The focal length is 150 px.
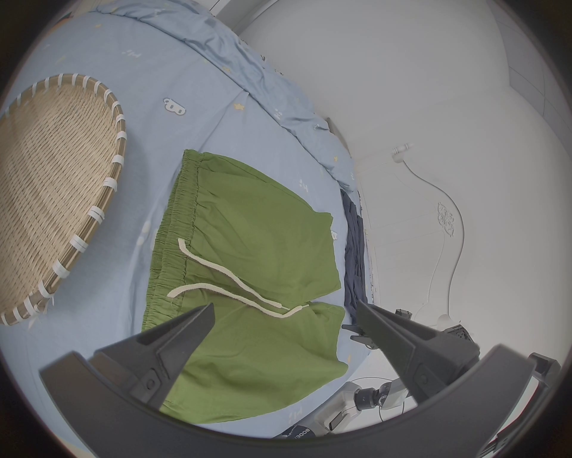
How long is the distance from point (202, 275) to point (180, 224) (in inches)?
2.72

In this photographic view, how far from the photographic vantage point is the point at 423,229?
2.513 ft

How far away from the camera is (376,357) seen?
0.635 metres

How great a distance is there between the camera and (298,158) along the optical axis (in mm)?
517

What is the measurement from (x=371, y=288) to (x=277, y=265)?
2.816ft

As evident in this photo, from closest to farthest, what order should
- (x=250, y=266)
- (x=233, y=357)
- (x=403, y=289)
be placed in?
(x=233, y=357) < (x=250, y=266) < (x=403, y=289)

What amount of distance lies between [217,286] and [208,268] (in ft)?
0.087

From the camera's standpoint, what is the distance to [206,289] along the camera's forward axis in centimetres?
17.1

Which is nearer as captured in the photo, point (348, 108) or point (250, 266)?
point (250, 266)

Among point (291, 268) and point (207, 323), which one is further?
point (291, 268)

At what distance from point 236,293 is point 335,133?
4.843 ft

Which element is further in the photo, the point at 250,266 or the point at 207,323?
the point at 250,266

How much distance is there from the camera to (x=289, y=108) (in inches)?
19.13

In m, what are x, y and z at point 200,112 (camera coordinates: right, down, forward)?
(-0.176, -0.242, 0.247)

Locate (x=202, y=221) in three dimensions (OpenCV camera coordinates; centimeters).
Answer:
(-11.1, -1.1, 19.0)

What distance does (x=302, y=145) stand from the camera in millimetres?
589

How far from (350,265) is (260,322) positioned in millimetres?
500

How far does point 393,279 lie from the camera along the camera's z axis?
2.660ft

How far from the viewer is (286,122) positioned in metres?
0.497

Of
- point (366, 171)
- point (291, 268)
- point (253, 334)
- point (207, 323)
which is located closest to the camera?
point (207, 323)

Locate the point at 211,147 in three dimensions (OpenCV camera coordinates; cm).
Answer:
(-14.1, -15.6, 25.5)

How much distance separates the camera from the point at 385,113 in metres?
1.190

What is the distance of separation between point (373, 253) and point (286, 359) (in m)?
0.958
